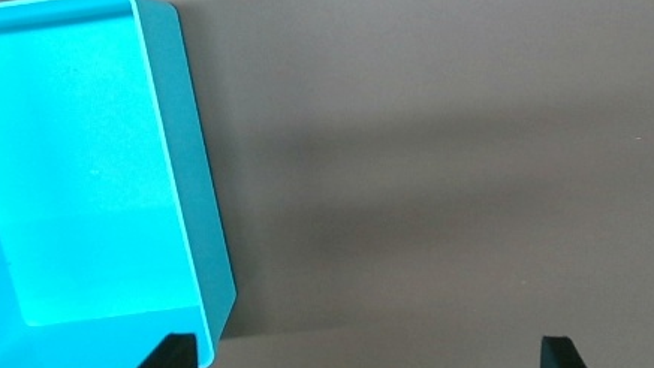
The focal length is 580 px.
Input: I need to center on the bin at (195, 166). Shift left or right?
Options: right | left
Output: left
Input: I need the approach-axis distance from the fingertips to the bin at (195, 166).
Options: 115 mm | 355 mm | 202 mm | 626 mm
Output: 355 mm
